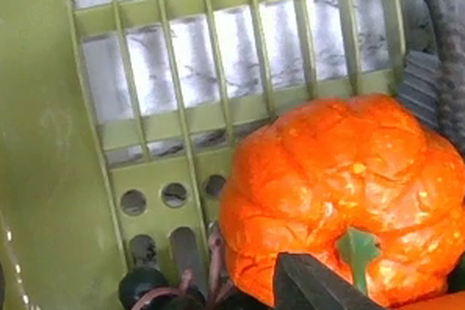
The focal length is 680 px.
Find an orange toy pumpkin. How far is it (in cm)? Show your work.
Pixel: (343, 168)
Opposite edges: (221, 200), (464, 200)
Size in the image = 464 - 221 = 243 px
Physical size ≈ 7.3 cm
Depth = focal length × physical size / size in the image = 680 × 7.3 / 243 = 20.4 cm
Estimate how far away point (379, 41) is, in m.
0.24
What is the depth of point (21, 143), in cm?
25.0
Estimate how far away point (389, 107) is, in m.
0.21
